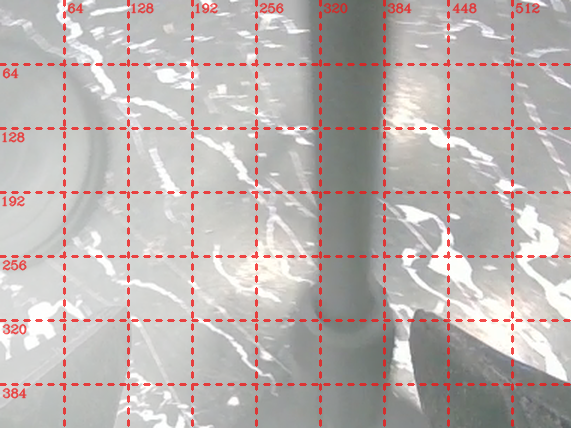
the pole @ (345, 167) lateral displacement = 0.5 inches to the right.
